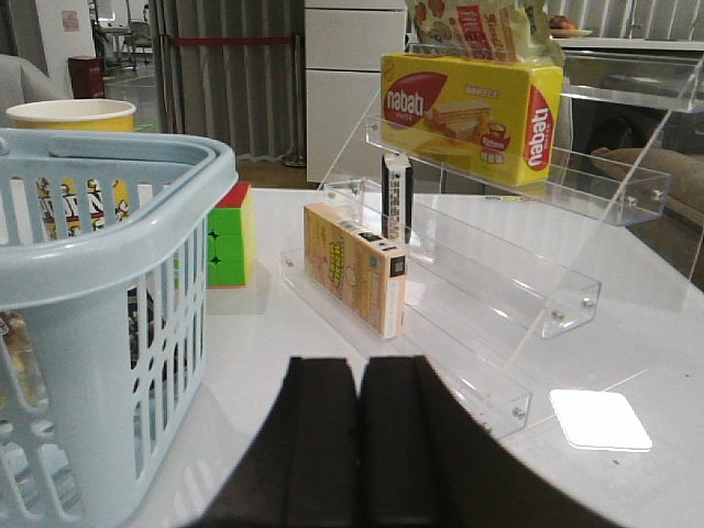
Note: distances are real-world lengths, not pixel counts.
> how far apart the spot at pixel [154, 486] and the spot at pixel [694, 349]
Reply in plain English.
Looks like 464 mm.
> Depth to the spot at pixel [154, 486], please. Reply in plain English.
It's roughly 337 mm from the lens.
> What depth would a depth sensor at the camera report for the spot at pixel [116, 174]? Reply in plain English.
About 398 mm from the camera.
